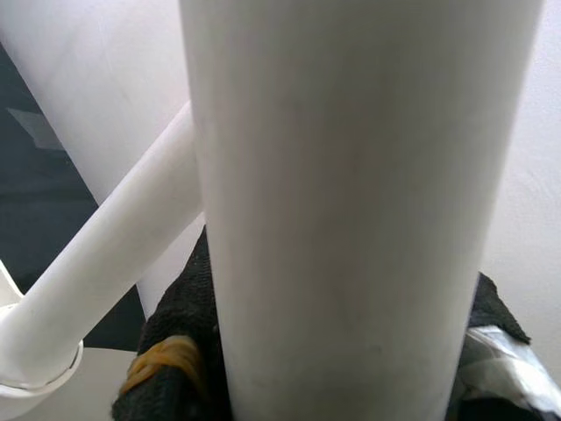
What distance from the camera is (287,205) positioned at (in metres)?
0.050

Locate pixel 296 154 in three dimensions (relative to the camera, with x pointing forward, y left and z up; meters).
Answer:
(0.048, -0.002, 0.007)

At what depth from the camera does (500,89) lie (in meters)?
0.047

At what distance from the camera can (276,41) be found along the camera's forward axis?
1.72 inches

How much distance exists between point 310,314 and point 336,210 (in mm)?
18

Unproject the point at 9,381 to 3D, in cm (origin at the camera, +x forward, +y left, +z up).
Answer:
(16.8, 13.1, -8.3)

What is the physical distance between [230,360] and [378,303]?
0.090 feet

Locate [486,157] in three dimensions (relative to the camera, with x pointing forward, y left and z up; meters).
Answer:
(0.051, -0.029, 0.007)

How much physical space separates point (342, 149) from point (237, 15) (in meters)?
0.021

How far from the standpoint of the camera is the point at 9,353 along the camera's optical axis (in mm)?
167

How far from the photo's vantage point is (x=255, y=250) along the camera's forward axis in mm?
55

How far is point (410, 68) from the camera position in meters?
0.043

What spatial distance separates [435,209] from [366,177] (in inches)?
0.46

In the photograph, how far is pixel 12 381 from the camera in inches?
6.64

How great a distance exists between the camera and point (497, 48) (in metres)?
0.045

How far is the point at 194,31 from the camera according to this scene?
0.051 m
